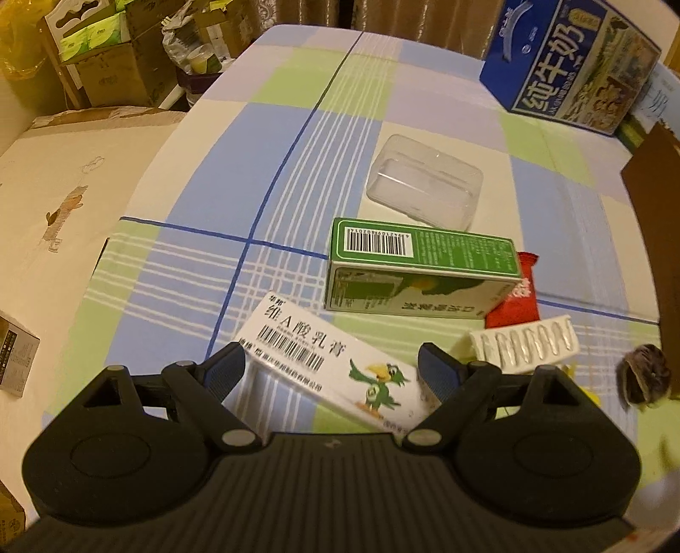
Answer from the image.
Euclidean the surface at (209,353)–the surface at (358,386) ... 95 millimeters
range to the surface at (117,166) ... 637 millimeters
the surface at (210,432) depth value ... 61 millimeters
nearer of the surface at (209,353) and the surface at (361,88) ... the surface at (209,353)
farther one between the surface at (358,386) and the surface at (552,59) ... the surface at (552,59)
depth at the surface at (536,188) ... 275 millimeters
